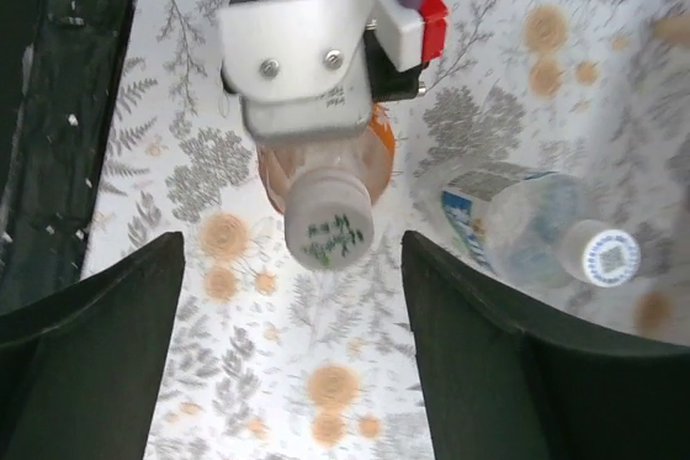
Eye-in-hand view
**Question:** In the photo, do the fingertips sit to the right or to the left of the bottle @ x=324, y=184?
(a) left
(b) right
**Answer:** a

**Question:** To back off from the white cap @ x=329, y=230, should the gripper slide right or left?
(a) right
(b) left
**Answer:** b

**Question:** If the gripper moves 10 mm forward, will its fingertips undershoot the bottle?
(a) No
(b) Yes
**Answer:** b

